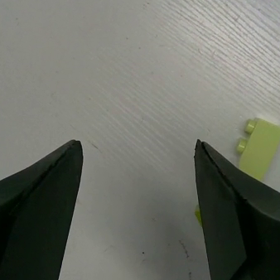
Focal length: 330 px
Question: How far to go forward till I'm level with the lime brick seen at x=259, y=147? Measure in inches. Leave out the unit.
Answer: 1.6

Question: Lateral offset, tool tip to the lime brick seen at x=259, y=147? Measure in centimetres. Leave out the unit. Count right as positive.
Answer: 8.0

